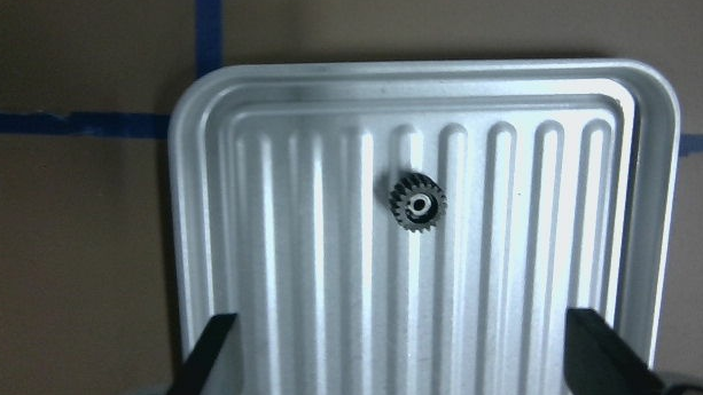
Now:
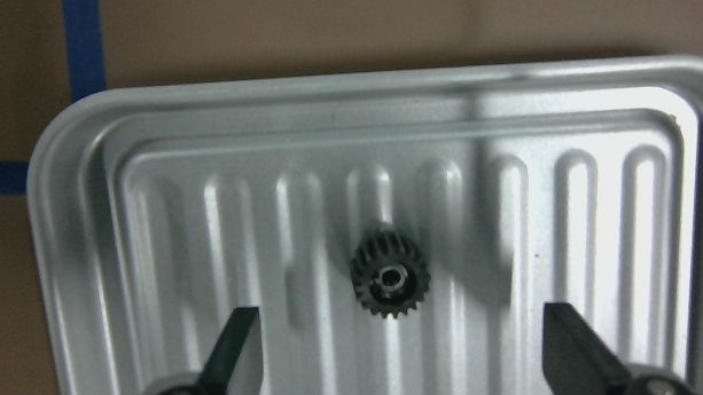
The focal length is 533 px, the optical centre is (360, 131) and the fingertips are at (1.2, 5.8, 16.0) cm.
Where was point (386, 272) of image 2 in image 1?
[416, 200]
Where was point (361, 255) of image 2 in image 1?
[400, 188]
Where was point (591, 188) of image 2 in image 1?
[559, 148]
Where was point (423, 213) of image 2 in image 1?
[442, 161]
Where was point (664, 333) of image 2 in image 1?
[604, 252]
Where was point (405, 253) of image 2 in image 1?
[431, 187]
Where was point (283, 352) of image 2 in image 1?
[336, 259]
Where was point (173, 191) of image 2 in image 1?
[266, 140]
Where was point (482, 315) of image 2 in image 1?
[478, 235]
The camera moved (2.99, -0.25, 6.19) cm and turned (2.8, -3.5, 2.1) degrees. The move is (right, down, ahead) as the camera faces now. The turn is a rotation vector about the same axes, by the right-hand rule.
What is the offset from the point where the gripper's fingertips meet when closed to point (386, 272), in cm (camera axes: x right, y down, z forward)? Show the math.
Match in image 1: (416, 200)
Lens distortion: small
Without the rotation = (416, 200) rotated by (-2.8, 3.5, -2.1) degrees = (453, 225)
Shift in x = 453 - 386 = 67 px
Pixels from centre = 453 - 360 = 93 px
Depth = (focal length * move right - pixels from centre * move ahead) / shift = (533 * 2.99 - 93 * 6.19) / 67 = (1593.67 - 575.67) / 67 = 1018 / 67 = 15.2 cm
Right of the camera = (x - centre x) * depth / focal length = (386 - 360) * 15.2 / 533 = 0.7 cm
Down from the camera = (y - centre y) * depth / focal length = (272 - 131) * 15.2 / 533 = 4.0 cm
Offset = (right, down, depth) - fingertips = (0.7, 4.0, 15.2) - (1.2, 5.8, 16.0) = (-0.5, -1.8, -0.8) cm
Between the fingers? no
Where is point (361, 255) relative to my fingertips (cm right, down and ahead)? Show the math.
Match in image 1: (400, 188)
Lens distortion: small
Without the rotation = (400, 188) rotated by (-2.8, 3.5, -2.1) degrees = (436, 213)
Shift in x = 436 - 361 = 75 px
Pixels from centre = 436 - 360 = 76 px
Depth = (focal length * move right - pixels from centre * move ahead) / shift = (533 * 2.99 - 76 * 6.19) / 75 = (1593.67 - 470.44) / 75 = 1123.23 / 75 = 15.0 cm
Right of the camera = (x - centre x) * depth / focal length = (361 - 360) * 15.0 / 533 = 0.0 cm
Down from the camera = (y - centre y) * depth / focal length = (255 - 131) * 15.0 / 533 = 3.5 cm
Offset = (right, down, depth) - fingertips = (0.0, 3.5, 15.0) - (1.2, 5.8, 16.0) = (-1.2, -2.3, -1.0) cm
Between the fingers? no
